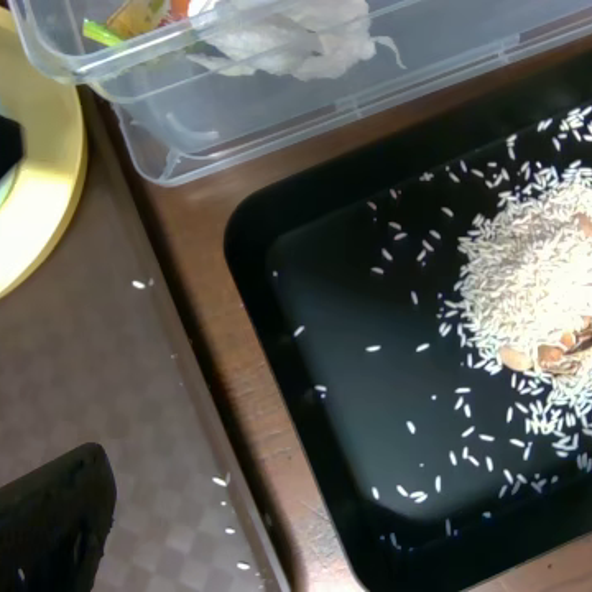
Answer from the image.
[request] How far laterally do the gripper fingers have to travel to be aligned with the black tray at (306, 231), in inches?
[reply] left: 1.2
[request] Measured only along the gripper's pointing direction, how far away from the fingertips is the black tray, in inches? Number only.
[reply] 7.5
